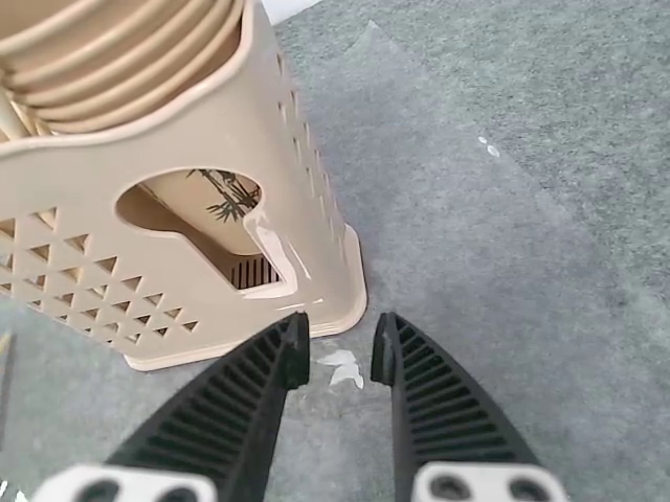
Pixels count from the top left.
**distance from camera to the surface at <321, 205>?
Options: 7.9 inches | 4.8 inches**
7.9 inches

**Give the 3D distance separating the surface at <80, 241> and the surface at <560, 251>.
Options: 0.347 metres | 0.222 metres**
0.222 metres

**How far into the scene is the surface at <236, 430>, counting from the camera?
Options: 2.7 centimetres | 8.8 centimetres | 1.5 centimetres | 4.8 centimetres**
8.8 centimetres

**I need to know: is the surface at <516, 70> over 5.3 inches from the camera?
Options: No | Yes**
Yes

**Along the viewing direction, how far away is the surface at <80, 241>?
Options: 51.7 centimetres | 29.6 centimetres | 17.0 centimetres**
17.0 centimetres

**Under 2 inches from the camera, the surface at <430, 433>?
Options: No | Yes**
No

